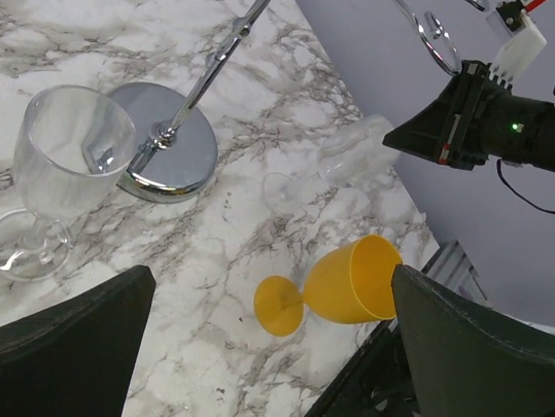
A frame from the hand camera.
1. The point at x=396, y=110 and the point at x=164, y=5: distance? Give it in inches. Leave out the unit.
17.2
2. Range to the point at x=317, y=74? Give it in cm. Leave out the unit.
72.6
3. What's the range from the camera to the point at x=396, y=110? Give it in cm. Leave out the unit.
75.8
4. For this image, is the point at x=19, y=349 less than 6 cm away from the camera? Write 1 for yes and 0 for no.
0
